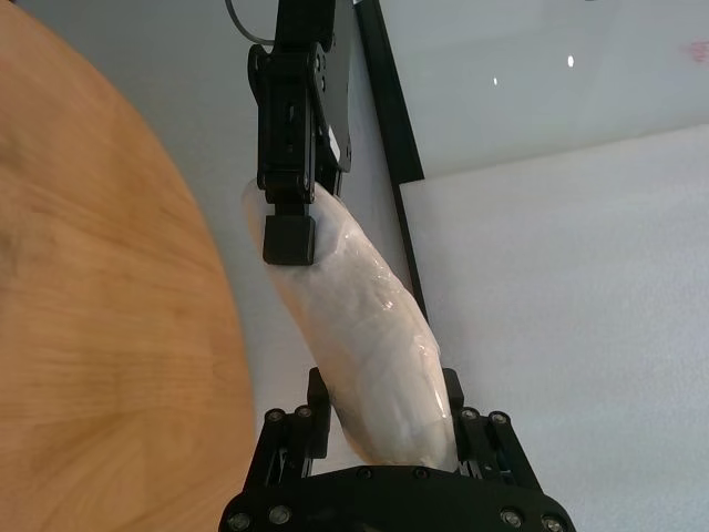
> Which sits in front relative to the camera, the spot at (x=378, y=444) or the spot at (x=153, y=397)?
the spot at (x=378, y=444)
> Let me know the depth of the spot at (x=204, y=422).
roughly 17.6 in
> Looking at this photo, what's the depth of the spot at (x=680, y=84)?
roughly 27.7 in
